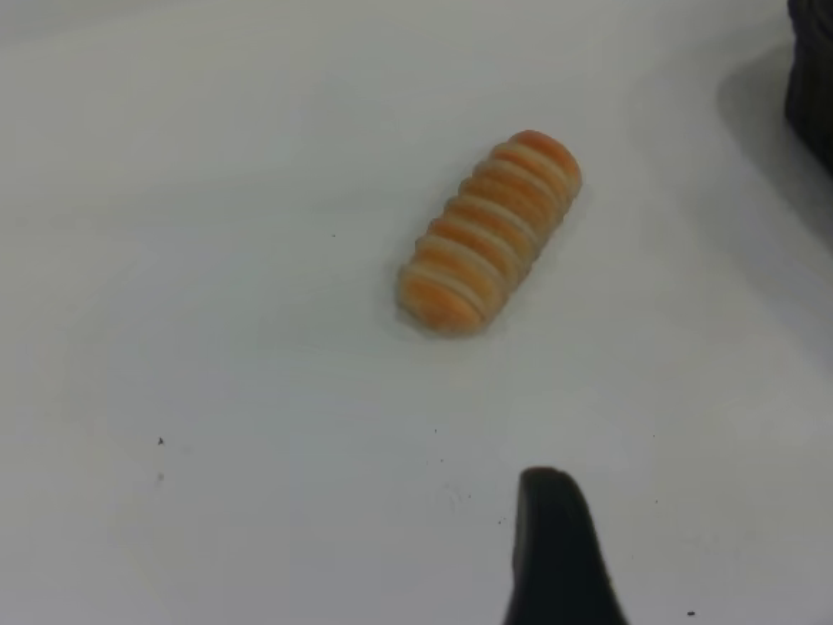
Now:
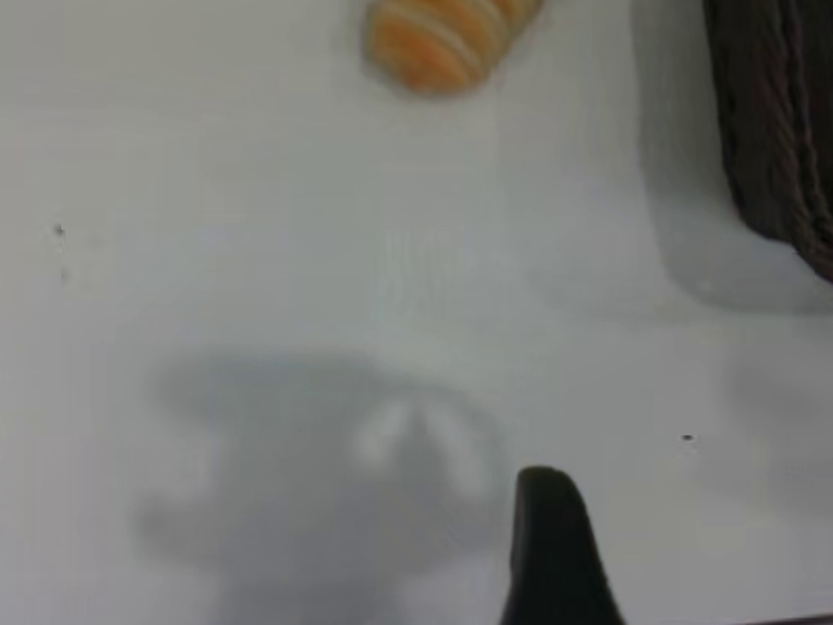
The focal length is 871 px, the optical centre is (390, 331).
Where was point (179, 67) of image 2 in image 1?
[255, 320]
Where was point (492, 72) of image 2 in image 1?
[498, 317]
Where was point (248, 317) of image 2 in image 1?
[303, 511]
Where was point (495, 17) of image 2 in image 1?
[495, 274]
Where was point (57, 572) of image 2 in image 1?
out of view
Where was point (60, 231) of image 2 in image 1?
[155, 444]
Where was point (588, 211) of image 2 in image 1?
[584, 422]
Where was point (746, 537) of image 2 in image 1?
out of view
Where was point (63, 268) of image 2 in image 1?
[154, 474]
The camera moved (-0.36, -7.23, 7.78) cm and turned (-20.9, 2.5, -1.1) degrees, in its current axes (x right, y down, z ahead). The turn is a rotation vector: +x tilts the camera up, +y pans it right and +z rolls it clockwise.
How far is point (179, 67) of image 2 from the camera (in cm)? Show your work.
Same point in image 1: (255, 320)
Lens distortion: small
With the camera's turn undone = (255, 320) rotated by (20.9, -2.5, 1.1) degrees = (207, -19)
Disparity in y = -19 − 67 = -86 px
Pixels from centre = -19 − 331 = -350 px
Depth = (focal length × move down − pixels from centre × move ahead) / disparity = (871 × (-7.23) − (-350) × 7.78) / (-86) = (-6297.33 − (-2723)) / (-86) = -3574.33 / (-86) = 41.6 cm
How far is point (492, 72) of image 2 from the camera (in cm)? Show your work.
Same point in image 1: (498, 317)
Lens distortion: small
With the camera's turn undone = (498, 317) rotated by (20.9, -2.5, 1.1) degrees = (469, -15)
Disparity in y = -15 − 72 = -87 px
Pixels from centre = -15 − 331 = -346 px
Depth = (focal length × move down − pixels from centre × move ahead) / disparity = (871 × (-7.23) − (-346) × 7.78) / (-87) = (-6297.33 − (-2691.88)) / (-87) = -3605.45 / (-87) = 41.4 cm
